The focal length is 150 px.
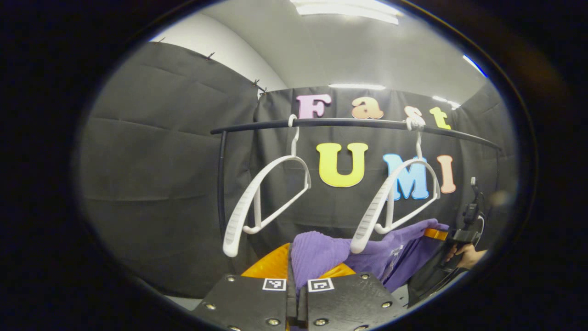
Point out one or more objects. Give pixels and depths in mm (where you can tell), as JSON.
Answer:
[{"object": "purple ribbed knit garment", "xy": [317, 257]}, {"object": "black horizontal rail", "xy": [349, 123], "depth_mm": 260}]

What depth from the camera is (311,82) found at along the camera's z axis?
244.6cm

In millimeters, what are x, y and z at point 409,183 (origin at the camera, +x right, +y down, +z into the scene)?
(673, 105, 658)

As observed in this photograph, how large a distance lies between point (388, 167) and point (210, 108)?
1227mm

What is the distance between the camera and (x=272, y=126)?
31.4 cm

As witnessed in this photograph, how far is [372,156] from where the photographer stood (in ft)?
2.676

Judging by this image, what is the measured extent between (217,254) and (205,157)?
2.622 ft

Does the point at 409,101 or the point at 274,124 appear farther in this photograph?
the point at 409,101

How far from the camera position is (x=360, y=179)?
2.661 feet

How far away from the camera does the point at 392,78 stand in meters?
1.631

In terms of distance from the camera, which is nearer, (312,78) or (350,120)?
(350,120)

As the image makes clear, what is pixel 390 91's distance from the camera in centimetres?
89.6

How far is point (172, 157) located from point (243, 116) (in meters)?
0.686

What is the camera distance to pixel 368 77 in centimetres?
189.2

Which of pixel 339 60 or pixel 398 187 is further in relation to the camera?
pixel 339 60

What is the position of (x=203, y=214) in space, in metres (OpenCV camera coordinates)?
(-0.582, 0.341, 0.774)

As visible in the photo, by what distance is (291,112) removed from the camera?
1.116 metres

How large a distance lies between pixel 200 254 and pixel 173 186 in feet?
1.820
